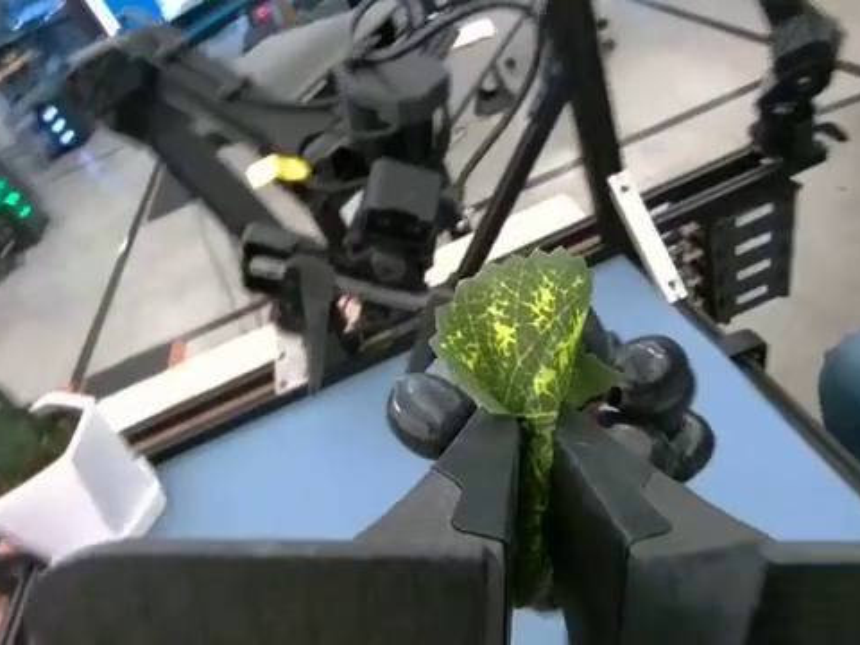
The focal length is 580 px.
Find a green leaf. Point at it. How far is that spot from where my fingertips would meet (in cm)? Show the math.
Where the fingertips would meet: pixel (526, 429), depth ~ 11.0 cm
Green leaf: pixel (509, 323), depth ~ 9.5 cm
Ahead = object depth - fingertip depth = 9.5 - 11.0 = -1.5 cm
Right of the fingertips ~ -0.4 cm
Down from the fingertips ~ -2.0 cm
Distance = sqrt(ahead**2 + right**2 + down**2) = sqrt((-1.5)**2 + (-0.4)**2 + (-2.0)**2) = 2.5 cm
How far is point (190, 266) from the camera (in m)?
3.051
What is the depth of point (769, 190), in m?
0.705
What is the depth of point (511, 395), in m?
0.093
